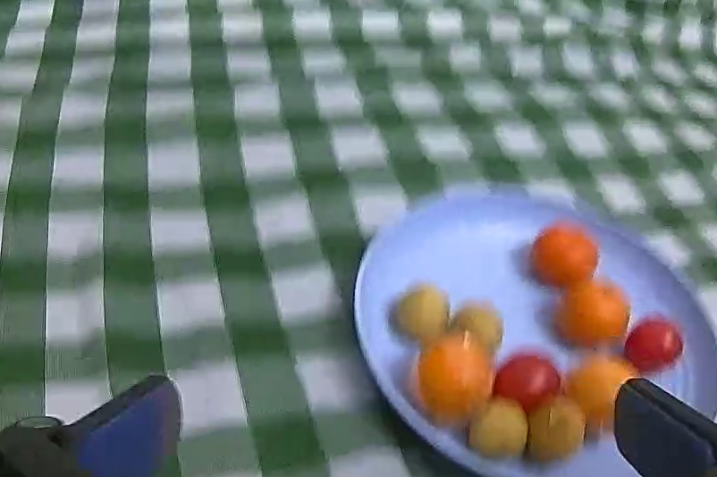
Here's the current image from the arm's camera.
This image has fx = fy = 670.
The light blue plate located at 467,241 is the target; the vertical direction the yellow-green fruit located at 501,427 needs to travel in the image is up.
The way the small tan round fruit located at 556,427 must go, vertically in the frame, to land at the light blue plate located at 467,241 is up.
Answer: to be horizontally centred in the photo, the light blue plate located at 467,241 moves left.
